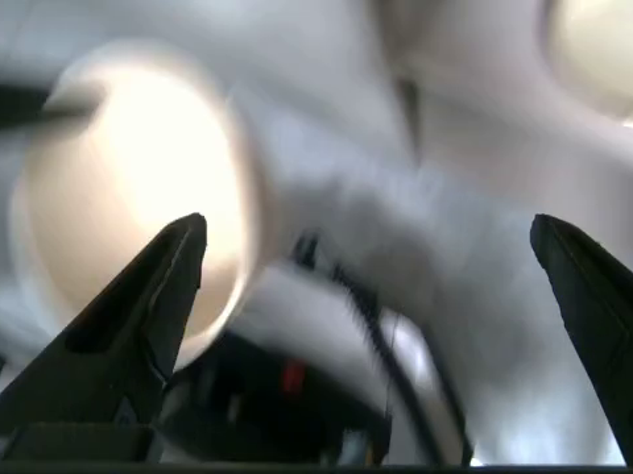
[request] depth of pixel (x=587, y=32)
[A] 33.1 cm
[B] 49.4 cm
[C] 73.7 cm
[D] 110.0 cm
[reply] [A] 33.1 cm
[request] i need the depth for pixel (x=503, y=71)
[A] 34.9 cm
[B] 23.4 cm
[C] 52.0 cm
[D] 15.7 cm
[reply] [A] 34.9 cm
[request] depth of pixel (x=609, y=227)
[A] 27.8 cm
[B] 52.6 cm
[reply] [B] 52.6 cm
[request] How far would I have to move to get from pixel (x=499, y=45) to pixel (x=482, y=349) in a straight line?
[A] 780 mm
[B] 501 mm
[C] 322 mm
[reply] [B] 501 mm
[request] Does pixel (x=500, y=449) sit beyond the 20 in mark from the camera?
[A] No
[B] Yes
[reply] [B] Yes
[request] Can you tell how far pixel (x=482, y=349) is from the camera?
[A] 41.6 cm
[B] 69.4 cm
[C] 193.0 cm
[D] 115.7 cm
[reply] [B] 69.4 cm
